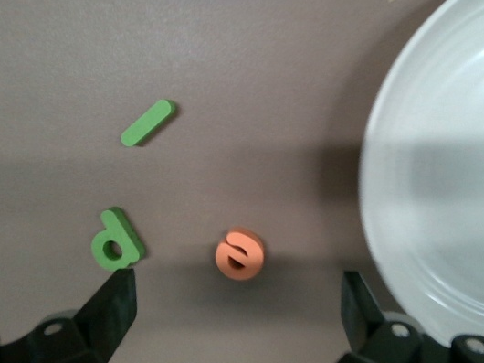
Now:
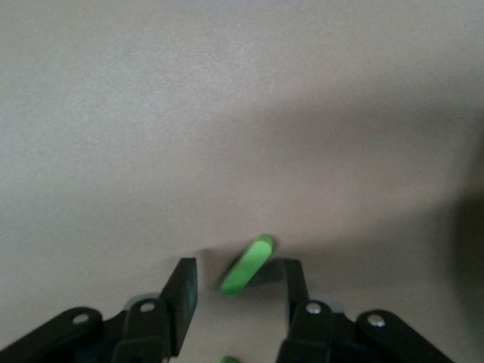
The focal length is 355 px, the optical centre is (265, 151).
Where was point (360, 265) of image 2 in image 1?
[244, 144]
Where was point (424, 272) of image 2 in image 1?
[295, 159]
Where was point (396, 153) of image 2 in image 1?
[293, 52]
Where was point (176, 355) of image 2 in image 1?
on the gripper
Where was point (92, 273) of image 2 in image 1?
[11, 108]
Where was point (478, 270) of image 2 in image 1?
[338, 166]
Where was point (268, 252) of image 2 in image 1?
[168, 112]
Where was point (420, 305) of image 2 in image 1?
[286, 189]
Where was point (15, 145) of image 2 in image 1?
out of view
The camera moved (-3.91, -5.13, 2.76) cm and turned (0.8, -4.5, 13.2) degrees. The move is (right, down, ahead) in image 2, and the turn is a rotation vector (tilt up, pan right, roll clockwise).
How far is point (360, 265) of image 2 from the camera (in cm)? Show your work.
In image 1: (244, 144)
Lens distortion: small
Without the rotation = (244, 144) rotated by (-0.8, 4.5, -13.2) degrees = (271, 151)
Disparity in y = 151 - 265 = -114 px
Pixels from centre = 151 - 151 = 0 px
Depth = (focal length * move down - pixels from centre * move ahead) / disparity = (355 * (-5.13) - 0 * 2.76) / (-114) = (-1821.15 - 0) / (-114) = -1821.15 / (-114) = 16.0 cm
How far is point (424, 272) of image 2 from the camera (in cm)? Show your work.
In image 1: (295, 159)
Lens distortion: small
Without the rotation = (295, 159) rotated by (-0.8, 4.5, -13.2) degrees = (325, 154)
Disparity in y = 154 - 272 = -118 px
Pixels from centre = 154 - 151 = 3 px
Depth = (focal length * move down - pixels from centre * move ahead) / disparity = (355 * (-5.13) - 3 * 2.76) / (-118) = (-1821.15 - 8.28) / (-118) = -1829.43 / (-118) = 15.5 cm
